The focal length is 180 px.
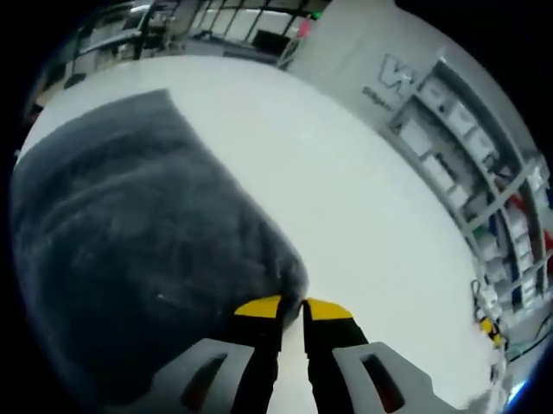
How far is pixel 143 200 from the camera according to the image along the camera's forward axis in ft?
0.383

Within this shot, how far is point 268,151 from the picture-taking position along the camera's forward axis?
0.763 ft

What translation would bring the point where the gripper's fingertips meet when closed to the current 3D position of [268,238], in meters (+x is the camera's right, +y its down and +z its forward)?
(-0.027, -0.034, 0.021)

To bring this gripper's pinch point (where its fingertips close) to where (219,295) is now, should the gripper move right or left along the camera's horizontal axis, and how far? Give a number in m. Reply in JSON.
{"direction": "left", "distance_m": 0.055}

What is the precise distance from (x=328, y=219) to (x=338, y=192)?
6.1 cm

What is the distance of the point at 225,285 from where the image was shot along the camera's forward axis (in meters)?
0.111

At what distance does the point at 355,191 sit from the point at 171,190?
0.819 feet

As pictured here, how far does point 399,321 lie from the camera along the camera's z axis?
0.154m

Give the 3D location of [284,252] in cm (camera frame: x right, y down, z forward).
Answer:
(-0.2, 3.2, 14.6)

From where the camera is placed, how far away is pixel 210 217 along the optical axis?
136mm

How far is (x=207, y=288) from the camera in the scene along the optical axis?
0.105 metres

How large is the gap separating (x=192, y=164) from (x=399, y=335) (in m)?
0.290

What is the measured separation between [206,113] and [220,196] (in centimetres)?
17.3

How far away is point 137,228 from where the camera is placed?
10.4 centimetres

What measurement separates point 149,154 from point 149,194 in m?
0.057

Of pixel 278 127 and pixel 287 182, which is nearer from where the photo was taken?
pixel 287 182

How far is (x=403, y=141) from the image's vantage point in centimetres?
168.0

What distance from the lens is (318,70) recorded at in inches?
81.11

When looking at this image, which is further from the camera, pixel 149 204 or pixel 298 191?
pixel 298 191

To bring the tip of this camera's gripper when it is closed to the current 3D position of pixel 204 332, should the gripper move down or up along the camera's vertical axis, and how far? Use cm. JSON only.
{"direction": "down", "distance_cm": 1.9}

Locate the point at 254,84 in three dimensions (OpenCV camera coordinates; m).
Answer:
(-0.093, -0.366, 0.424)

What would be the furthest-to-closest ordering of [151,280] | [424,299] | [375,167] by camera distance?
[375,167]
[424,299]
[151,280]

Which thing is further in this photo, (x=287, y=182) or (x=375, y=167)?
(x=375, y=167)

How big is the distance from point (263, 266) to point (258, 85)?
51.0cm

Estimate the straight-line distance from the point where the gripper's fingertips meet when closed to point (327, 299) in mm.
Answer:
32

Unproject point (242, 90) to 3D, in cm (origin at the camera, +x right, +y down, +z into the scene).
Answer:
(-10.6, -28.8, 35.3)

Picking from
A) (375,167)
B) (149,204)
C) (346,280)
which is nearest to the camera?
(149,204)
